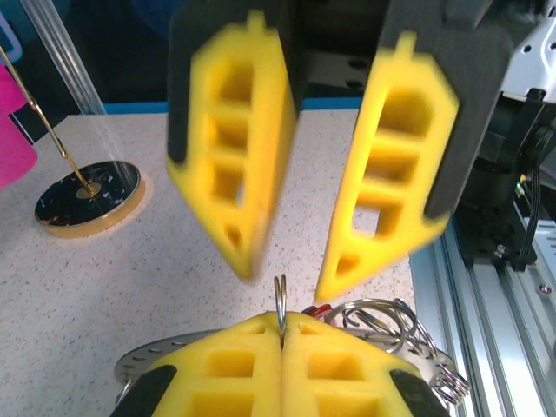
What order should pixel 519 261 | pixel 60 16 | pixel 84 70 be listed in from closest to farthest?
pixel 519 261
pixel 60 16
pixel 84 70

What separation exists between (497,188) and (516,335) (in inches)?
6.06

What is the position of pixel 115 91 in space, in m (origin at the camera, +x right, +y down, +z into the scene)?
(-0.384, -0.275, 0.792)

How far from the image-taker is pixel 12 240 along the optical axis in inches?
18.60

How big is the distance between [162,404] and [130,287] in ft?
1.226

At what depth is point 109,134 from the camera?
676mm

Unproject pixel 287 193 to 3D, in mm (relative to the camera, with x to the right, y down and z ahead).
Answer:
(14, -21, 479)

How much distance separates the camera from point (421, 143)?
0.073 metres

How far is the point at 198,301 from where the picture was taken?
0.366 m

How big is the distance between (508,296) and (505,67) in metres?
0.339

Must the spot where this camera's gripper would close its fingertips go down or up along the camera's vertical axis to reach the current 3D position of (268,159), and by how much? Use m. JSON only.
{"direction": "up", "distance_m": 0.046}

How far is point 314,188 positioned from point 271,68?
0.408 m

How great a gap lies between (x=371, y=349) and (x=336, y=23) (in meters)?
0.086

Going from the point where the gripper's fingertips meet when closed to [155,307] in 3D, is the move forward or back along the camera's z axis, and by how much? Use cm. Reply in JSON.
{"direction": "forward", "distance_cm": 27.2}

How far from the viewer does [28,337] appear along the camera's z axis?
0.356 meters

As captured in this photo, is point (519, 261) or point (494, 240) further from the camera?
point (494, 240)

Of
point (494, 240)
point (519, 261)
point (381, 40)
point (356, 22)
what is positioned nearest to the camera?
point (381, 40)

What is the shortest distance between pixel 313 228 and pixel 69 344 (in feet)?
0.965

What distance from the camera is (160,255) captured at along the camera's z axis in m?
0.420

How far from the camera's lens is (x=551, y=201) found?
15.91 inches

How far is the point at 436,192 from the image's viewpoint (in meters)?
0.075

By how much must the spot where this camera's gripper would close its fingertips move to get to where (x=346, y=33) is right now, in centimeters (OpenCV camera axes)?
(1.9, -8.6, 0.6)

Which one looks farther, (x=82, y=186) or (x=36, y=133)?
(x=36, y=133)

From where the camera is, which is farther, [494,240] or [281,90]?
[494,240]

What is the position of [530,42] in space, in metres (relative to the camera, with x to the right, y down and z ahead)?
(0.217, -0.142, 0.287)

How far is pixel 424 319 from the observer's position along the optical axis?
0.324 meters

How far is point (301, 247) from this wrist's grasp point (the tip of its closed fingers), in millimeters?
313
